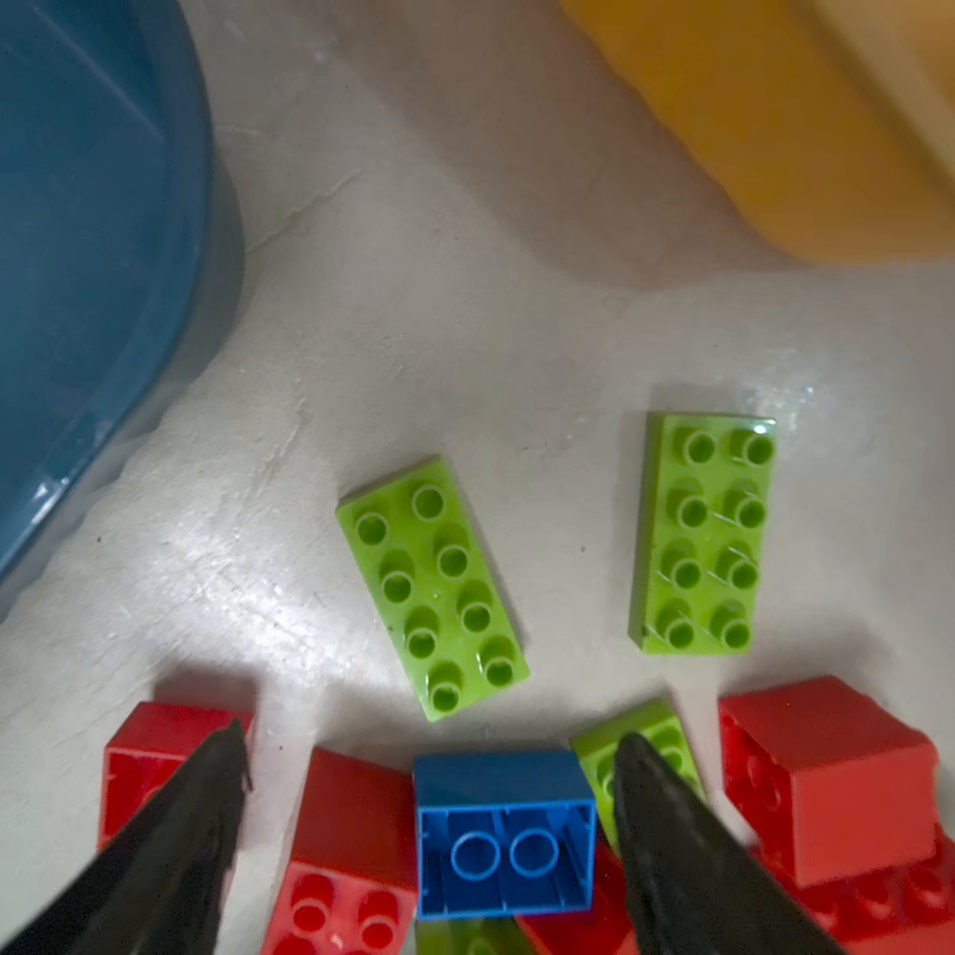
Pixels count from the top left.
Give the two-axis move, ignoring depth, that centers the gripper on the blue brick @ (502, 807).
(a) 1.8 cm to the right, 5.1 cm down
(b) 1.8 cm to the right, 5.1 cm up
a
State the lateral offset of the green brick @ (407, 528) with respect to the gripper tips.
0.7 cm to the left.
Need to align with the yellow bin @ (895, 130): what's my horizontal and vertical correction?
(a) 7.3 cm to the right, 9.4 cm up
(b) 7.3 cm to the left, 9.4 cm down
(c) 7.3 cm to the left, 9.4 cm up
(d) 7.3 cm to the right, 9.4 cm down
a
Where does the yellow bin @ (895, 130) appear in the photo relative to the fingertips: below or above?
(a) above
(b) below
a
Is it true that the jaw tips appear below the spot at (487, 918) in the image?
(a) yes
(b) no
b
